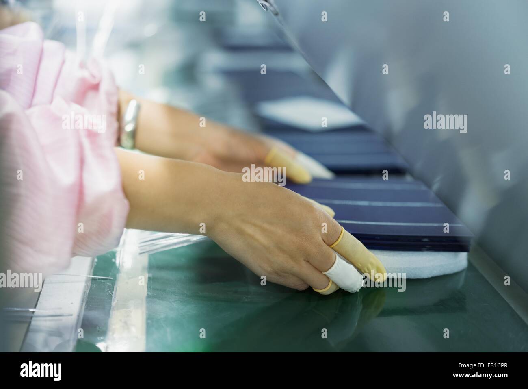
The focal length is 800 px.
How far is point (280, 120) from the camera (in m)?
0.983
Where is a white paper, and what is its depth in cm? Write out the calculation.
Location: (308, 112)
Edge pixels: (256, 107), (362, 121)
Span in the image = √((362 − 256)² + (121 − 107)²) = 107 px
Physical span ≈ 13.5 cm
Distance from the camera = focal length × physical span ÷ span in the image = 800 × 13.5 ÷ 107 = 100.9 cm
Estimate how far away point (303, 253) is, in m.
0.650
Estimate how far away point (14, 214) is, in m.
0.586
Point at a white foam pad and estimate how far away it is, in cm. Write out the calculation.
Location: (421, 262)
Edge pixels: (330, 277), (466, 264)
Span in the image = √((466 − 330)² + (277 − 264)²) = 137 px
Physical span ≈ 11.8 cm
Distance from the camera = focal length × physical span ÷ span in the image = 800 × 11.8 ÷ 137 = 68.9 cm
